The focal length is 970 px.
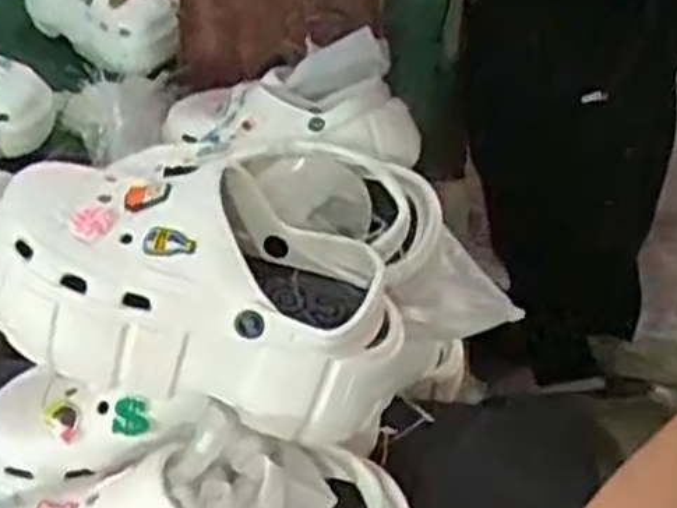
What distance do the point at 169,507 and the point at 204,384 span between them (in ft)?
0.225

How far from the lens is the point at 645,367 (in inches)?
44.61

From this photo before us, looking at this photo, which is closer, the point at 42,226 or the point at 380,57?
the point at 42,226

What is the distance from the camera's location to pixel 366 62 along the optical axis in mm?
1040

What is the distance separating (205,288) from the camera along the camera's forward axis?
20.22 inches

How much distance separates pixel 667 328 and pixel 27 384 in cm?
175.3

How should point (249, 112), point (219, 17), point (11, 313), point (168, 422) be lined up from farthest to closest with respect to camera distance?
1. point (219, 17)
2. point (249, 112)
3. point (168, 422)
4. point (11, 313)

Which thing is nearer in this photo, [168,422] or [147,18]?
[168,422]

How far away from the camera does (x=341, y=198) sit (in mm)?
647

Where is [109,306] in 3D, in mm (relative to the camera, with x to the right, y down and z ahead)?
(-125, 28, 521)

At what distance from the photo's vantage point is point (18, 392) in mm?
598

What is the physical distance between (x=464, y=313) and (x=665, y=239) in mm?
1527

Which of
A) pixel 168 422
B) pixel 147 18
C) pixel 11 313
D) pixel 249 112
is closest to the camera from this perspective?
pixel 11 313

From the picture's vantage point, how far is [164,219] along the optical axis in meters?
0.531

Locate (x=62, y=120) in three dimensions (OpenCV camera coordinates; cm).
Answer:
(-35.1, -16.9, 120.5)

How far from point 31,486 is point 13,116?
0.635 meters

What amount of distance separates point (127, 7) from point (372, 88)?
0.453 m

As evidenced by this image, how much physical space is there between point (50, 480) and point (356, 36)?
1.943ft

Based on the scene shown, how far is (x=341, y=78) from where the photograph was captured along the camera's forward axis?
1049mm

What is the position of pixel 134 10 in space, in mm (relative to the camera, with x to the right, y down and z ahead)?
(-269, -322, 1252)

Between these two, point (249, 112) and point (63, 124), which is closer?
point (249, 112)

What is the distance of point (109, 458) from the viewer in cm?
58.8

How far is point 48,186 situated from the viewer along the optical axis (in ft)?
1.824
